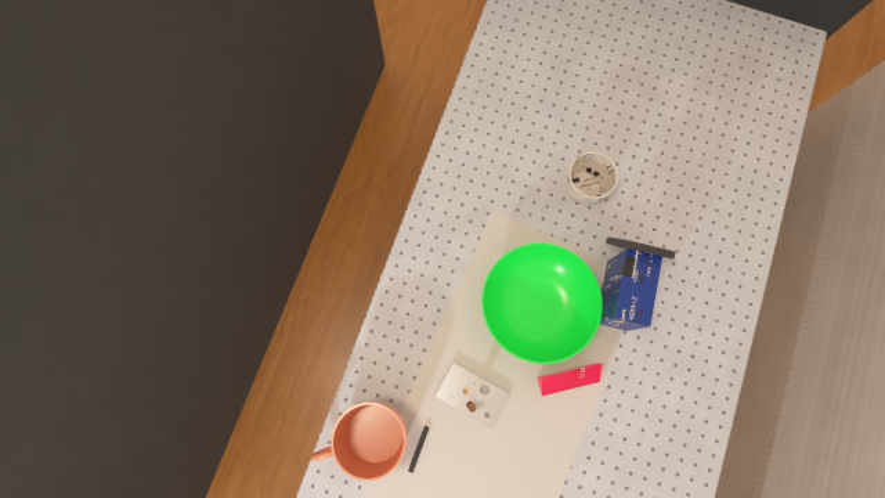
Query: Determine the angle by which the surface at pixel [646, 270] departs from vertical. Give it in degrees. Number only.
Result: 90
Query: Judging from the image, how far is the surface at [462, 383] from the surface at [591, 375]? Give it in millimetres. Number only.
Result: 189
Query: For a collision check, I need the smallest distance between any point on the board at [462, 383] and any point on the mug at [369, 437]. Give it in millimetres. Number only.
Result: 57
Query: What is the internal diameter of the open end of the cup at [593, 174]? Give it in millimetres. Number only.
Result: 69
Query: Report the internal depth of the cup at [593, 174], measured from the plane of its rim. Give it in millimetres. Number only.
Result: 58
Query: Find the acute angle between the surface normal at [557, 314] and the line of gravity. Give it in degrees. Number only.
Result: 4
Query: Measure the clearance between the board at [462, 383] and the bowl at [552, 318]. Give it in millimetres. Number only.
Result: 60
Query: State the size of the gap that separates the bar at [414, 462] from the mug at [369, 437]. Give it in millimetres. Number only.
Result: 19
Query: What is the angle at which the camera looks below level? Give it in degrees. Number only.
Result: 78
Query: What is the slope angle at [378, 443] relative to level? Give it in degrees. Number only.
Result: 0
